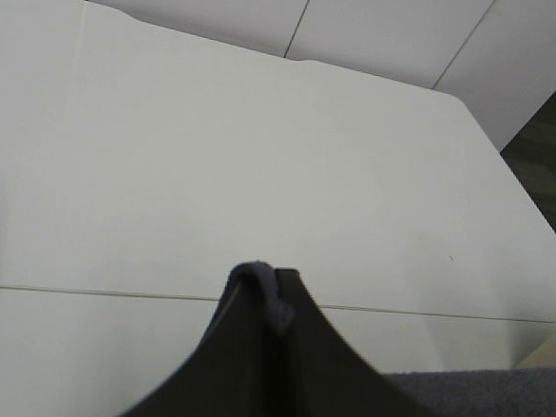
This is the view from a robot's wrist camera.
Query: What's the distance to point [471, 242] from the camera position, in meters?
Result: 0.770 meters, roughly.
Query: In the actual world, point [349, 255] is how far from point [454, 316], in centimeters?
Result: Roughly 15.7 centimeters in a straight line.
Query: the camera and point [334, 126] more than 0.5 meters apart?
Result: yes
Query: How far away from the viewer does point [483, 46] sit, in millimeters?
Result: Roughly 1136 millimeters.
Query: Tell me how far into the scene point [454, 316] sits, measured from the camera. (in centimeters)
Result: About 63.9 centimeters.
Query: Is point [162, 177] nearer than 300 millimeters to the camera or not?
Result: no
